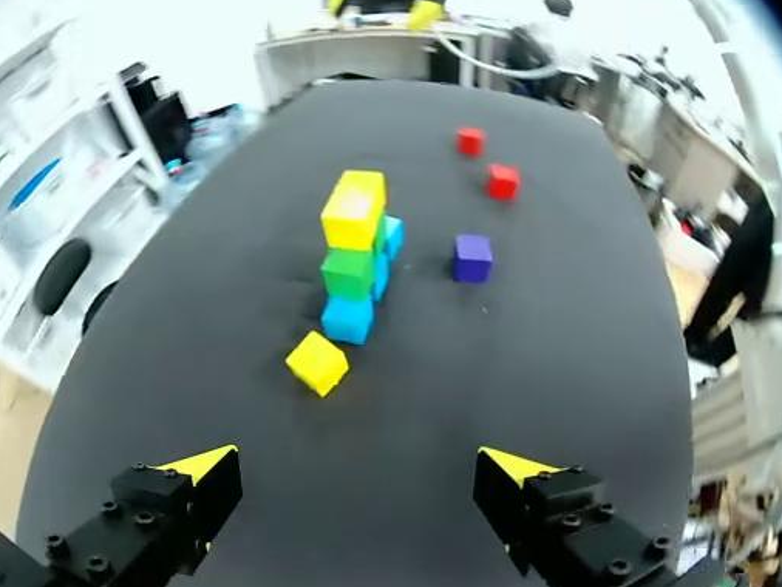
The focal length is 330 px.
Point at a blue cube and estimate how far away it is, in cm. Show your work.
Location: (346, 318)
Endpoints: (346, 341), (348, 299)
Size in the image = √((348 - 346)² + (341 - 299)²) = 42 px
True size ≈ 3.3 cm
Distance from the camera = focal length × true size / size in the image = 330 × 3.3 / 42 = 25.9 cm
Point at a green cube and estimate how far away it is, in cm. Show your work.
Location: (346, 268)
Endpoints: (347, 251), (347, 298)
Size in the image = 298 - 251 = 47 px
True size ≈ 3.5 cm
Distance from the camera = focal length × true size / size in the image = 330 × 3.5 / 47 = 24.6 cm
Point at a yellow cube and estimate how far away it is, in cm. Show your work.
Location: (319, 363)
Endpoints: (298, 344), (338, 380)
Size in the image = √((338 - 298)² + (380 - 344)²) = 54 px
True size ≈ 3.9 cm
Distance from the camera = focal length × true size / size in the image = 330 × 3.9 / 54 = 23.8 cm
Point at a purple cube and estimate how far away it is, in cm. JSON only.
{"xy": [473, 252], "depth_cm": 25.7}
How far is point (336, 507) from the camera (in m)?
0.20
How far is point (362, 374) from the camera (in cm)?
24.7
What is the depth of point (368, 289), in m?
0.24
